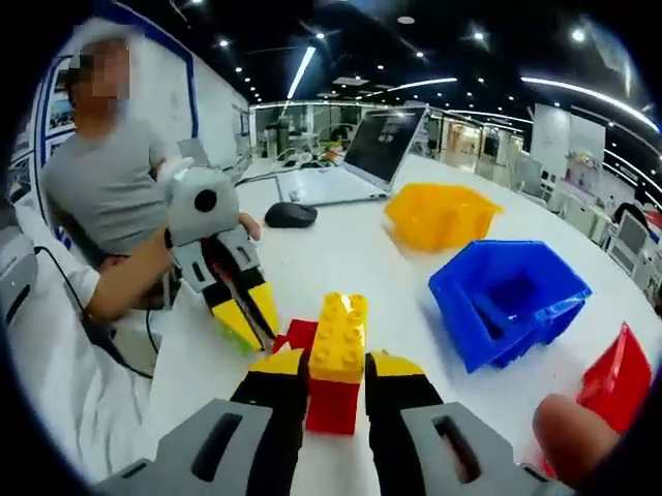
Q: If the robot must leave behind whichever item appears nearer the top of the photo, which of the yellow block at 341,333 or the open laptop does it take?
A: the yellow block
Q: First claim: the red block at 299,333 is closer to the camera than the open laptop. Second claim: the open laptop is closer to the camera than the red block at 299,333. Which should be rejected, the first claim or the second claim?
A: the second claim
Q: A shout from the camera bounces off each object. Which of the mouse or the open laptop sends its echo back quicker?
A: the mouse
Q: If someone wrongly assumed the mouse and the red block at 299,333 were equally far from the camera, would they underestimate or overestimate how big the mouse is compared with the red block at 299,333?
A: underestimate
